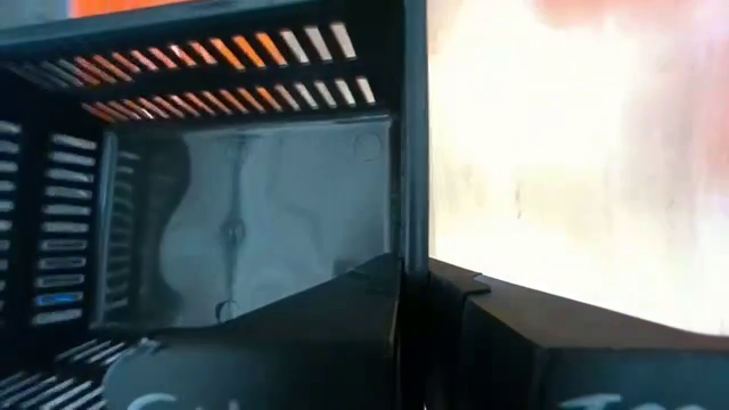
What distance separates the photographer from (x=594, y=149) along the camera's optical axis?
0.949 ft

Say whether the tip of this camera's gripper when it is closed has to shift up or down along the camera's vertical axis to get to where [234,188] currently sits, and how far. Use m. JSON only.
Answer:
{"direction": "up", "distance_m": 0.032}

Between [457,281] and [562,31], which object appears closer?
[457,281]

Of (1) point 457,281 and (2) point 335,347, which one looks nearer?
(2) point 335,347

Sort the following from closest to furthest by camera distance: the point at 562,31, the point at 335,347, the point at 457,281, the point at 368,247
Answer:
the point at 335,347 → the point at 457,281 → the point at 368,247 → the point at 562,31

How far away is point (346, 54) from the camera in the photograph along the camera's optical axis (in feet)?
0.54

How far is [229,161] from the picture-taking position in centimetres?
23.3

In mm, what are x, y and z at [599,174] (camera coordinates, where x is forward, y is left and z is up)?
(287, -182, 27)

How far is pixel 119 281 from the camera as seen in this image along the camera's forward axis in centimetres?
23.7

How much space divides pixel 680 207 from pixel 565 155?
85 millimetres

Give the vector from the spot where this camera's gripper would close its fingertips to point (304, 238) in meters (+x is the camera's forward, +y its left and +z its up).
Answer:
(0.107, 0.047, 0.002)

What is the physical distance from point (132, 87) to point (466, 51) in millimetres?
276

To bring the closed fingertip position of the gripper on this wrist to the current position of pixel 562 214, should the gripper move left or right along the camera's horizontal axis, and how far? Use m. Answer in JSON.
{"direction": "right", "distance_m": 0.150}

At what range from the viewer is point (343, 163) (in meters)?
0.22

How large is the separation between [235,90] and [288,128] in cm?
3.9

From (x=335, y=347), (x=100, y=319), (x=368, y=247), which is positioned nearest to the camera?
(x=335, y=347)

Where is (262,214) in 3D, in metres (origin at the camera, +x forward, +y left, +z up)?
(0.224, 0.064, -0.004)

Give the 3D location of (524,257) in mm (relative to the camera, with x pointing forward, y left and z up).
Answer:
(316, -135, -42)

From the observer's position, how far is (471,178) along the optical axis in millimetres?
342

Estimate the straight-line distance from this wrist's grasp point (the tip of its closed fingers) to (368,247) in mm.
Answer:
98

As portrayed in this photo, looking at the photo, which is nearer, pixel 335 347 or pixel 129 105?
pixel 335 347

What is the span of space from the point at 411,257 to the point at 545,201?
255 millimetres

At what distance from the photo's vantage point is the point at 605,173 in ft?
0.94

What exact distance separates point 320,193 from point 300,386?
185mm

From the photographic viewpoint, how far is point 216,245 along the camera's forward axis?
228mm

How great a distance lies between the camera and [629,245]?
27.7 centimetres

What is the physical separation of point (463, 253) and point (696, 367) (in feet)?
1.03
